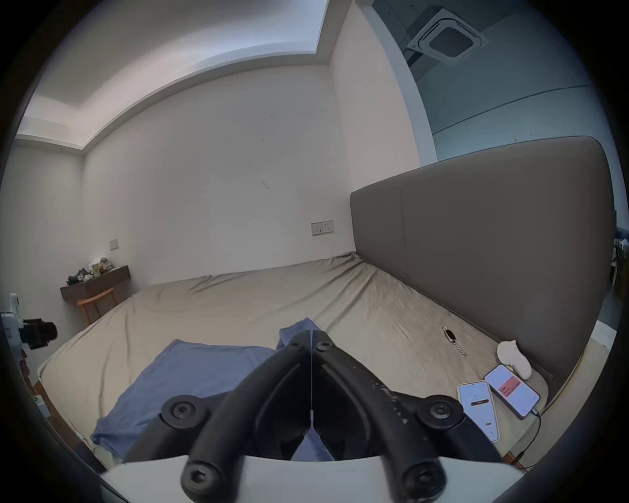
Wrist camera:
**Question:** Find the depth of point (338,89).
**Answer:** Approximately 1.18 meters

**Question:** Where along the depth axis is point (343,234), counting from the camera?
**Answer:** Approximately 1.51 meters

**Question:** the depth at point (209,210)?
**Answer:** Approximately 1.32 meters

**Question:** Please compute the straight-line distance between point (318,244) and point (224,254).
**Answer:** Approximately 0.77 meters

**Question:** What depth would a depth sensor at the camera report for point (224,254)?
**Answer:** Approximately 1.40 meters

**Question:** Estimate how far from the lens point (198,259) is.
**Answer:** Approximately 1.38 meters

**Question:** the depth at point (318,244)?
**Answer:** Approximately 1.49 meters

